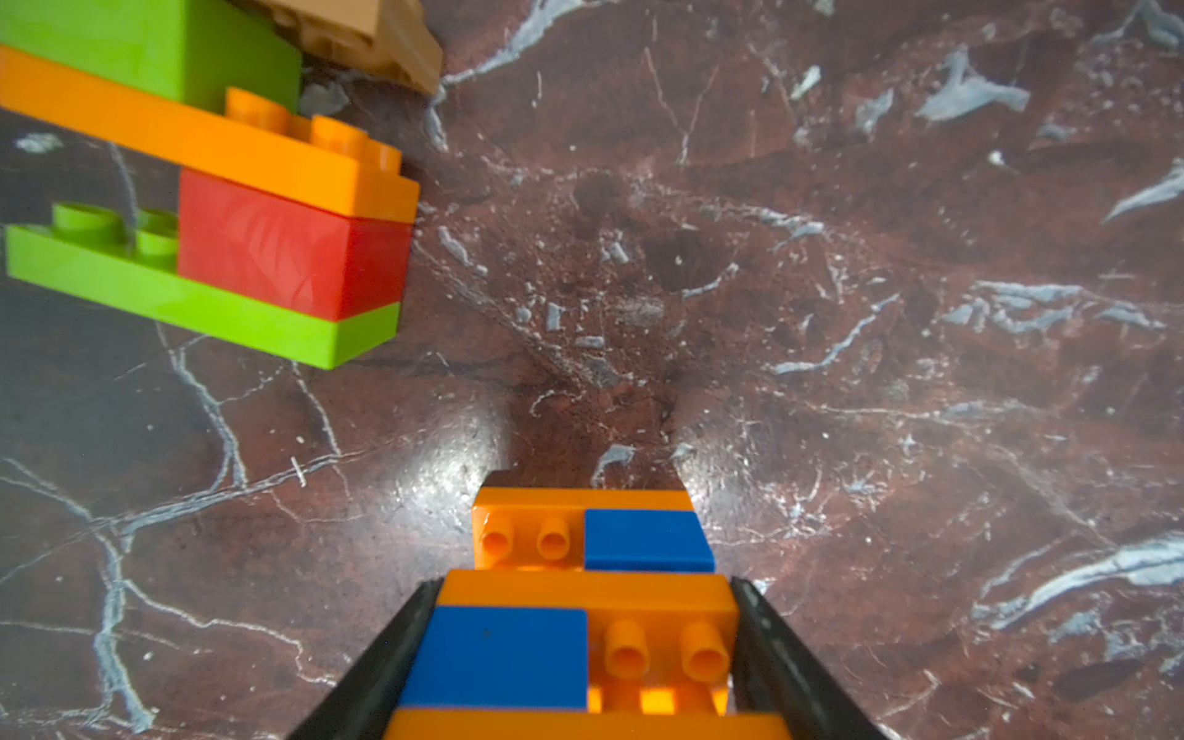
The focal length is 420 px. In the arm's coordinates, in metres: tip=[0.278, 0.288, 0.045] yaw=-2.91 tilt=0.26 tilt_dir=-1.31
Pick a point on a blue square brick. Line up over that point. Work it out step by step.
Blue square brick: at (495, 658)
Going straight down, the gripper lands at: (584, 600)
Error right in the picture ≈ -0.016 m
Error up in the picture ≈ 0.006 m (measured parallel to the ground, though from here the point appears below the landing spot)
Picture right, in the arm's axes = (cos(yaw), sin(yaw)) = (cos(-2.91), sin(-2.91)) = (-0.973, -0.230)
Picture up, in the arm's axes = (-sin(yaw), cos(yaw)) = (0.230, -0.973)
Move = error right × picture right + error up × picture up = -0.016 × (-0.973, -0.230) + 0.006 × (0.230, -0.973) = (0.017, -0.002) m
New position = tip + move = (0.278, 0.288) + (0.017, -0.002) = (0.295, 0.286) m
Distance to move = √(0.017² + (-0.002)²) = 0.017 m
Lined up to begin with (within 0.02 m)? 0.017 < 0.02, so yes
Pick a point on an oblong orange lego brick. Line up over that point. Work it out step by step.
Oblong orange lego brick: at (339, 173)
Going straight down, the gripper lands at: (584, 600)
Error right in the picture ≈ -0.046 m
Error up in the picture ≈ 0.086 m
Picture right, in the arm's axes = (cos(yaw), sin(yaw)) = (cos(-2.91), sin(-2.91)) = (-0.973, -0.230)
Picture up, in the arm's axes = (-sin(yaw), cos(yaw)) = (0.230, -0.973)
Move = error right × picture right + error up × picture up = -0.046 × (-0.973, -0.230) + 0.086 × (0.230, -0.973) = (0.065, -0.073) m
New position = tip + move = (0.278, 0.288) + (0.065, -0.073) = (0.343, 0.215) m
Distance to move = √(0.065² + (-0.073)²) = 0.098 m
Lined up to begin with (within 0.02 m)? 0.098 ≥ 0.02, so no
